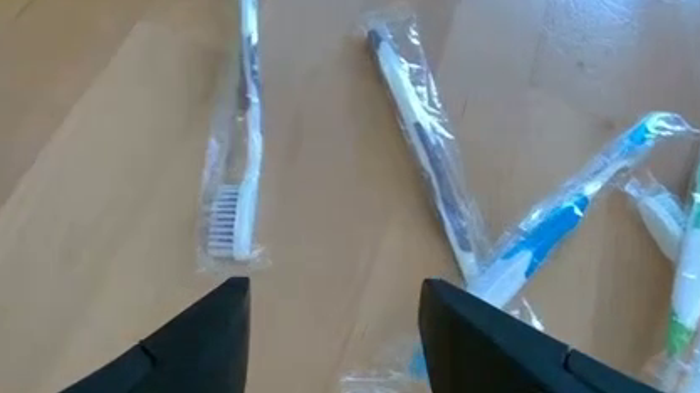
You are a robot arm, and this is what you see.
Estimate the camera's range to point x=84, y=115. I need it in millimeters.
215 millimeters

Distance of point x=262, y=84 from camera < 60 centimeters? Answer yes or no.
Yes

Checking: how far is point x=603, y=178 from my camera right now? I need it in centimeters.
27.0 centimeters

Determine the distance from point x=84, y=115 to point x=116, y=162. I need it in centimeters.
2.7 centimeters

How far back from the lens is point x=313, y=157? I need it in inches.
9.3 inches

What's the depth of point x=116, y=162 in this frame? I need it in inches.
8.3 inches

